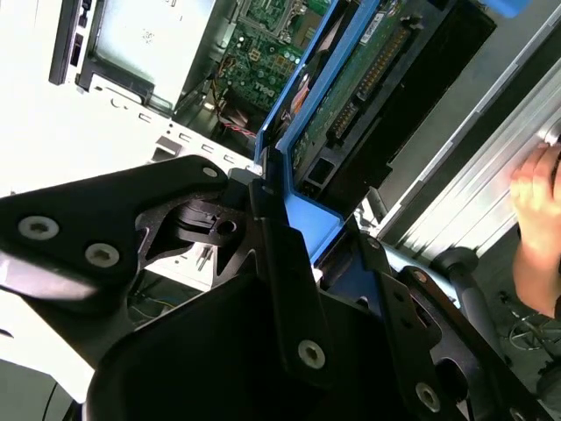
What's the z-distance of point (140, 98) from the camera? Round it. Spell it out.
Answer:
thirty centimetres
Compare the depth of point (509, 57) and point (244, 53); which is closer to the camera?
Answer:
point (509, 57)
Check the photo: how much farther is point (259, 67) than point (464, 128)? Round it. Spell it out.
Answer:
twelve centimetres
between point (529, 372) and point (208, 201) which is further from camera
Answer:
point (529, 372)
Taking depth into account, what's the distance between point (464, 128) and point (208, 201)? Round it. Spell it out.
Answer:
twenty-eight centimetres
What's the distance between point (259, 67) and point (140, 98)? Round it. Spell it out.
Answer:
eighteen centimetres
